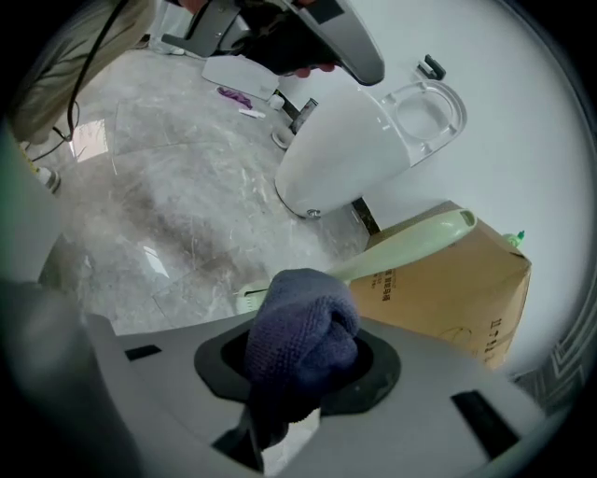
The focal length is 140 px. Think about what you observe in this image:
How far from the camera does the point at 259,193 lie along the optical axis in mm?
473

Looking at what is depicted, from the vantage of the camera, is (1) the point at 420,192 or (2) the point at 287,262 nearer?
(2) the point at 287,262

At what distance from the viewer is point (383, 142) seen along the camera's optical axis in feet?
0.818

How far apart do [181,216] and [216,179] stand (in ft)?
0.537

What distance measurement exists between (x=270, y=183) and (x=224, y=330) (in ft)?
1.795

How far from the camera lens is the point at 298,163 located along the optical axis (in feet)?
1.306

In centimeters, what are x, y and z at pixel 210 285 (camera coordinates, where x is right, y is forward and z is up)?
(-20.0, 27.8, -10.2)

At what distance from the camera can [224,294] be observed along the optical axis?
0.291 meters

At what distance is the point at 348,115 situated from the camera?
0.793 ft

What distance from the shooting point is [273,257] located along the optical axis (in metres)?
0.417

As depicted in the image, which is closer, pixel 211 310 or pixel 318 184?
pixel 211 310

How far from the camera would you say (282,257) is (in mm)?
439

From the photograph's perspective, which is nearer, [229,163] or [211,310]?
[211,310]

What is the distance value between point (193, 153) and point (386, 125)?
0.538 metres

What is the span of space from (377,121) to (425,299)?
0.463 m

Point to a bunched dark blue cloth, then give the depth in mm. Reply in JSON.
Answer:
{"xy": [304, 327], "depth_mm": 61}

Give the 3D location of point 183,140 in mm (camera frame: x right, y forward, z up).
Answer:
(-388, 332, 333)

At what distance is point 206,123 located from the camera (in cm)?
41.5
